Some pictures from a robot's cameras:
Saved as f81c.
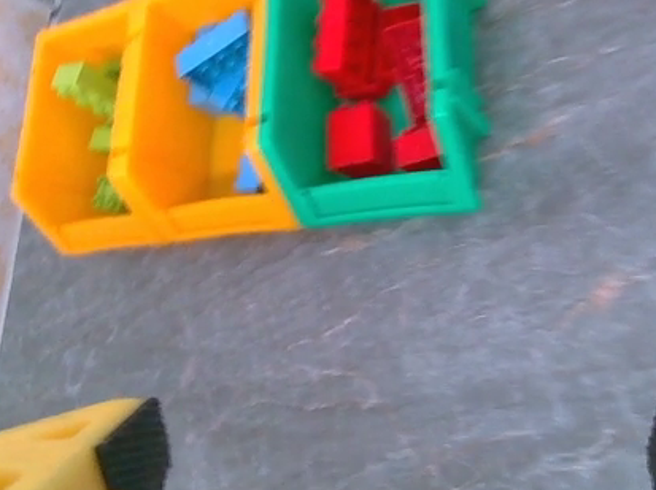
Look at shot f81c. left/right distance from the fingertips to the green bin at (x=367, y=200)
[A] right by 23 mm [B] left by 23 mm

B

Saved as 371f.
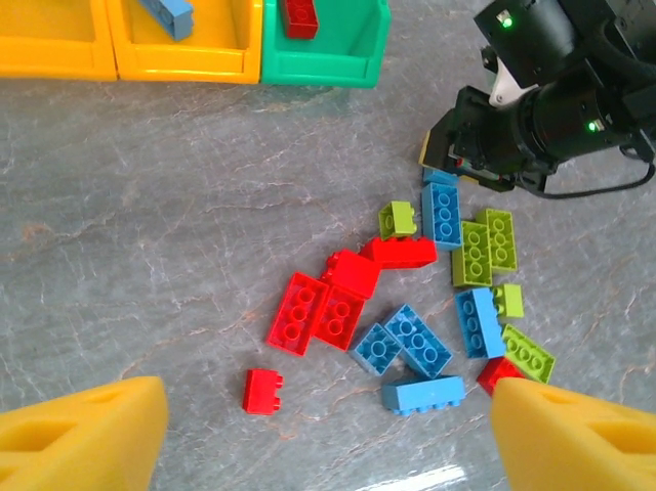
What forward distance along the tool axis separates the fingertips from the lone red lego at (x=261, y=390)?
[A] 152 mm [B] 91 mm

A

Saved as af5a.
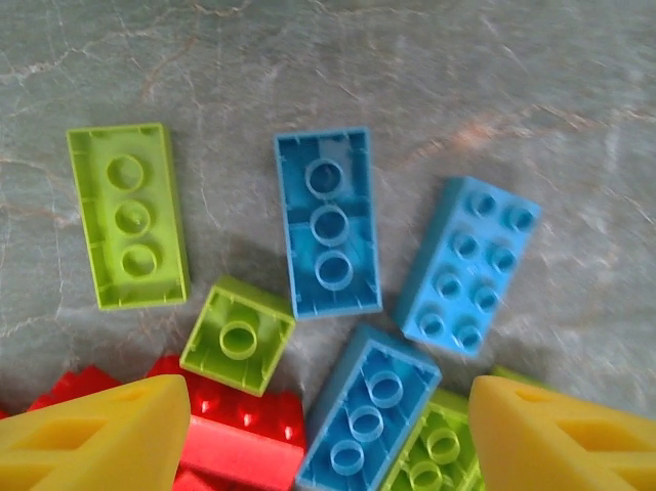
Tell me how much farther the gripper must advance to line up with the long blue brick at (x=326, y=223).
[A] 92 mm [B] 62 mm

B

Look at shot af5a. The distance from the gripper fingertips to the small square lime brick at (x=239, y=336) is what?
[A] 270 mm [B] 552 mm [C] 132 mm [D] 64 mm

D

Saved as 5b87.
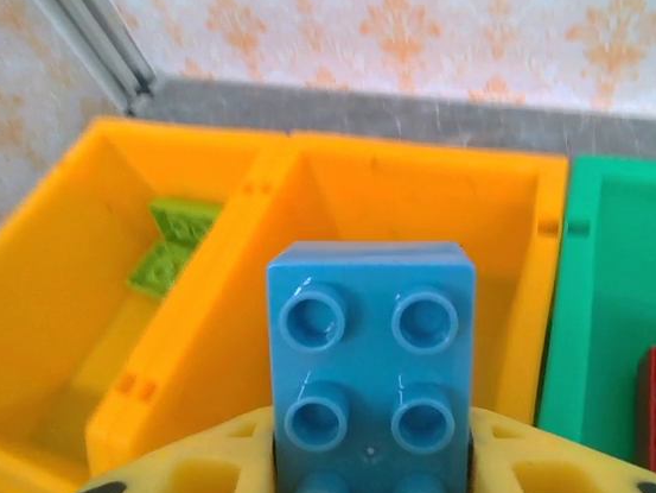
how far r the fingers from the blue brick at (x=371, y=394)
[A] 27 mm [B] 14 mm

A

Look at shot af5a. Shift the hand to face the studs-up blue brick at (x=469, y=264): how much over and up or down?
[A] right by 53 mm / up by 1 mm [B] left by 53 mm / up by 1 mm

A

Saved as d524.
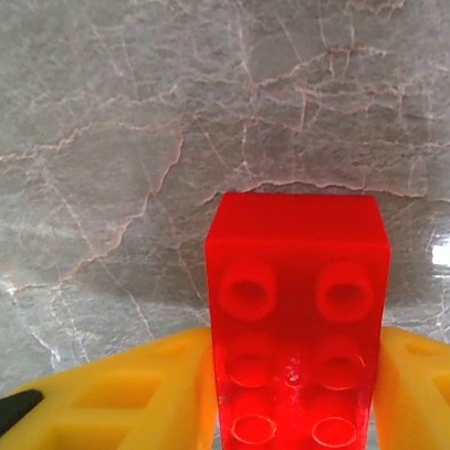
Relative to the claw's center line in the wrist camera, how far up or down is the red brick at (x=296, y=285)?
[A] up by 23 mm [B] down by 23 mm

A

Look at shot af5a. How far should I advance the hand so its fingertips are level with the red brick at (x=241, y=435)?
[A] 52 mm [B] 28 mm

B

